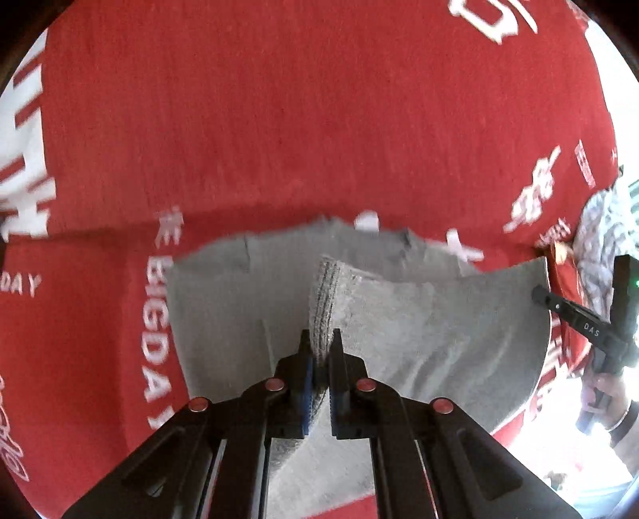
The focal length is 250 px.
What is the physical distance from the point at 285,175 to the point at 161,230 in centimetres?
16.4

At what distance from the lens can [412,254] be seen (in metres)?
0.333

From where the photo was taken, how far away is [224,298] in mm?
221

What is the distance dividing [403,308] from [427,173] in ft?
0.513

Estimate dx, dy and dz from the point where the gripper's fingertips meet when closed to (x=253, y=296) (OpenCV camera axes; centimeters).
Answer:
(-6.2, -0.8, 10.1)

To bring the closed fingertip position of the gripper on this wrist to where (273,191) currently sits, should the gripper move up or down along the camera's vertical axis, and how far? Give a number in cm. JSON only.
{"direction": "up", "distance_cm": 11.2}

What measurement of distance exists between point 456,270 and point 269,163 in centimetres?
29.7

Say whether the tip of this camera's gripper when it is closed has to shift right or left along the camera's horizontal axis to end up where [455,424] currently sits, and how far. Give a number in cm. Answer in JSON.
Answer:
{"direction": "right", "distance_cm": 4.6}

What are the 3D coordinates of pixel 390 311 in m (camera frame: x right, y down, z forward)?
(0.062, 0.038, 0.208)

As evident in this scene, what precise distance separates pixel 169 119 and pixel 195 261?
142 millimetres

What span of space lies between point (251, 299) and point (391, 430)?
0.188 meters

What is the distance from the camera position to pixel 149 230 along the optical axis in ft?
0.809

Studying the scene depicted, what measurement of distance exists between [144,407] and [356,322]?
221 mm

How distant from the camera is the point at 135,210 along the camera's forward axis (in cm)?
19.6

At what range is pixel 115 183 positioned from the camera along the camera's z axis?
157mm

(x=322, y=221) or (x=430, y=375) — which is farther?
(x=322, y=221)

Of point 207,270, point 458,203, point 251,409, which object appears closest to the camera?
point 251,409

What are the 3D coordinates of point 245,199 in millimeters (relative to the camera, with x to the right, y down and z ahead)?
(-75, -70, 239)

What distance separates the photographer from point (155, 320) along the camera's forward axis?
207 mm

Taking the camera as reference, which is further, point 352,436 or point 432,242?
point 432,242

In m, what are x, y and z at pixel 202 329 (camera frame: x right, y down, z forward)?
(-0.105, 0.055, 0.202)

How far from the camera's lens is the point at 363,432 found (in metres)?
0.074

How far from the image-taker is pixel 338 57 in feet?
0.395

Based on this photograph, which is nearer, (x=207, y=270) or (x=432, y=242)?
(x=207, y=270)

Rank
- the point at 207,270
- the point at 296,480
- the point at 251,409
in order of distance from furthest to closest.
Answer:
1. the point at 207,270
2. the point at 296,480
3. the point at 251,409

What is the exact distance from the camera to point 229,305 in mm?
220

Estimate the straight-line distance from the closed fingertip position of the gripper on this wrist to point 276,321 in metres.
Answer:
0.104
